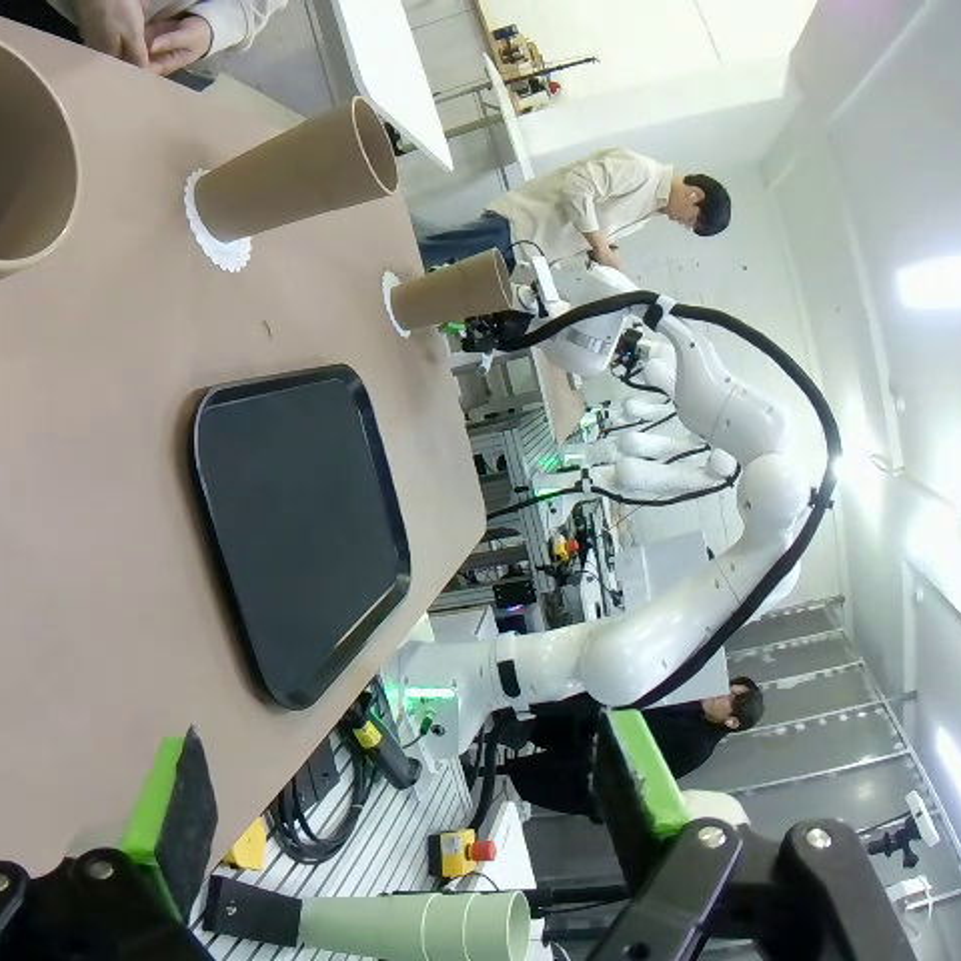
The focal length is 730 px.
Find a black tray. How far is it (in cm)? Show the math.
Location: (297, 495)
Opposite edges: (265, 379), (342, 667)
Size in the image = sqrt((342 - 265)^2 + (667 - 379)^2) = 298 px
Actual size: about 26.1 cm
Depth = focal length * actual size / size in the image = 730 * 26.1 / 298 = 63.9 cm
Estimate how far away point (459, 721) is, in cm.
107.4
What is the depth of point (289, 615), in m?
0.585
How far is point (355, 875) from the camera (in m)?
0.854
